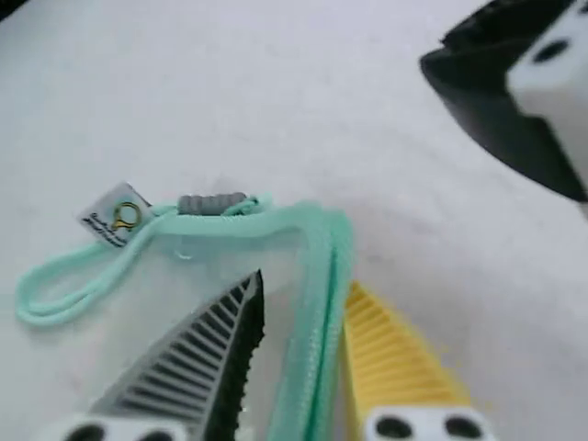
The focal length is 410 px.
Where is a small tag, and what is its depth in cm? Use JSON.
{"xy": [121, 211], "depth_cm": 21.5}
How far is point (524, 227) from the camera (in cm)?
19.3
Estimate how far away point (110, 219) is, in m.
0.215
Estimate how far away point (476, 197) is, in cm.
20.3
